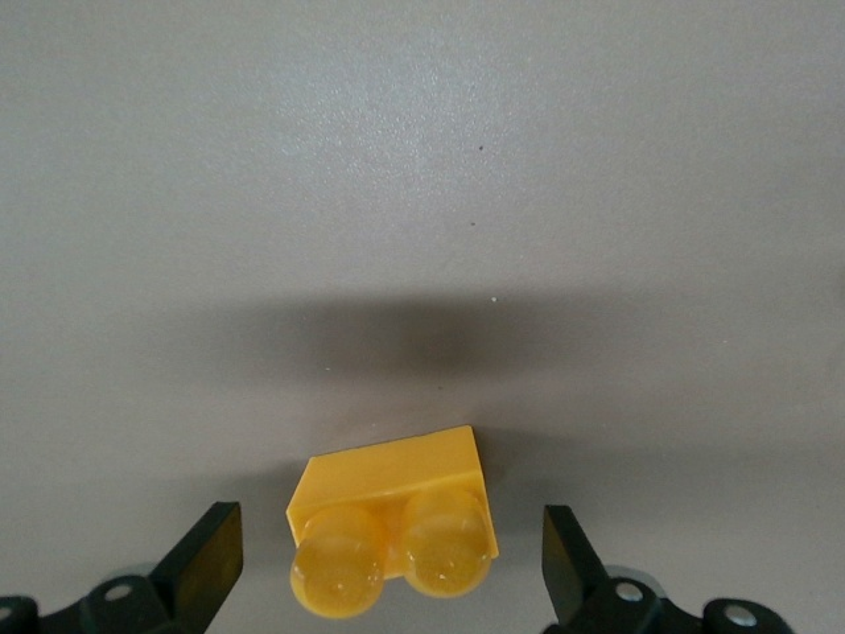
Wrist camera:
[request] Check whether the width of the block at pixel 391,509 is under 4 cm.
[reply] no
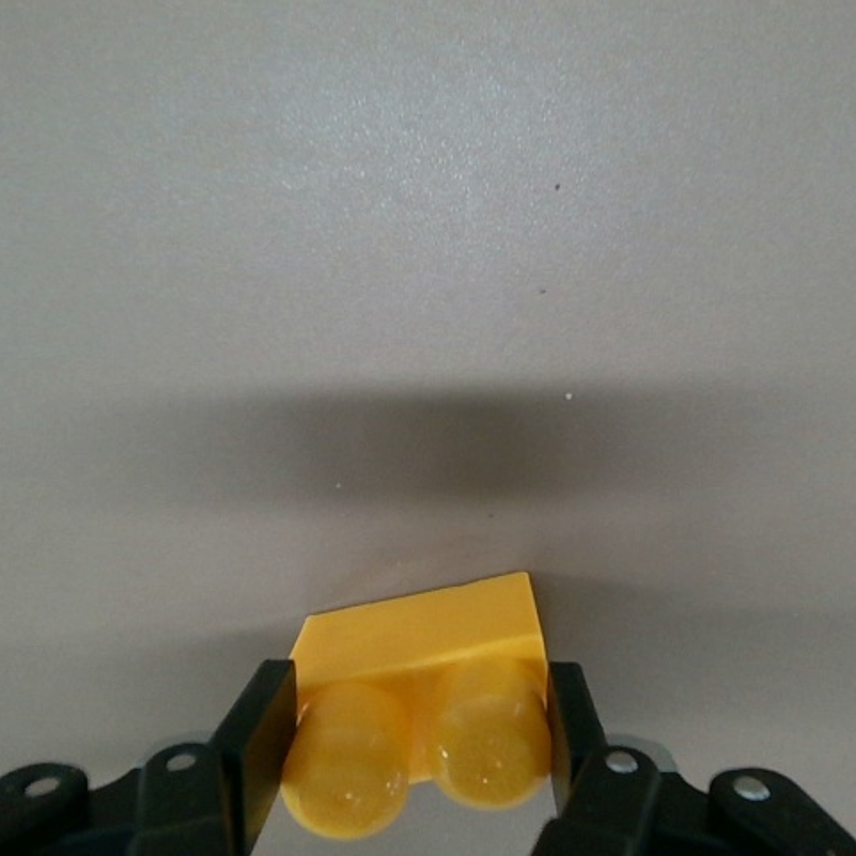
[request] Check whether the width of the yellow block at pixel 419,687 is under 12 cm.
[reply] yes
